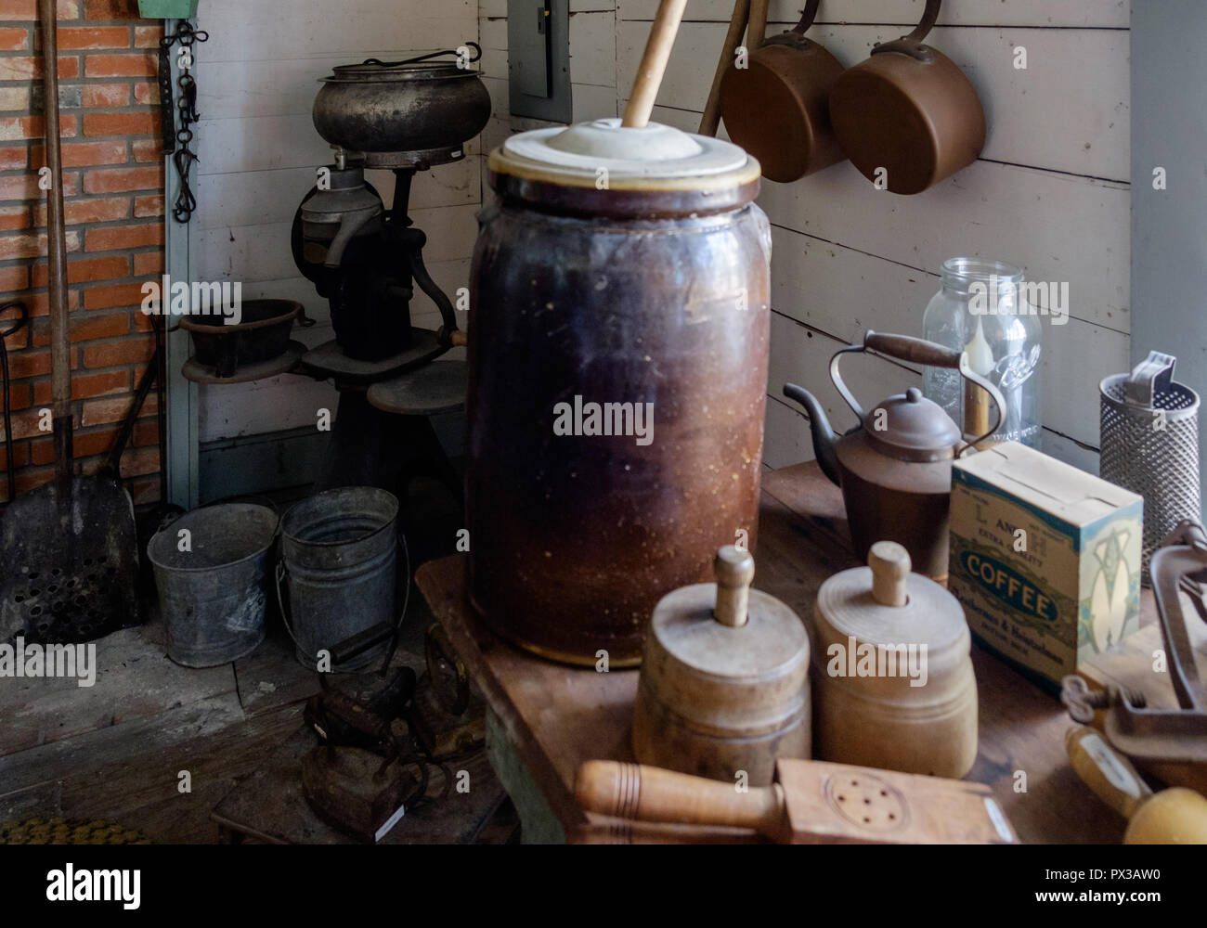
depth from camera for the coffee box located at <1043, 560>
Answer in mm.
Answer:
1131 millimetres
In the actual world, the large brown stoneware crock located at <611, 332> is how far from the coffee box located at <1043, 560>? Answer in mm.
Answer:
398 millimetres
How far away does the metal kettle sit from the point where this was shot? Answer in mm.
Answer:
1276 millimetres
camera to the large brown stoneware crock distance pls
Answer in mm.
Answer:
1093 millimetres
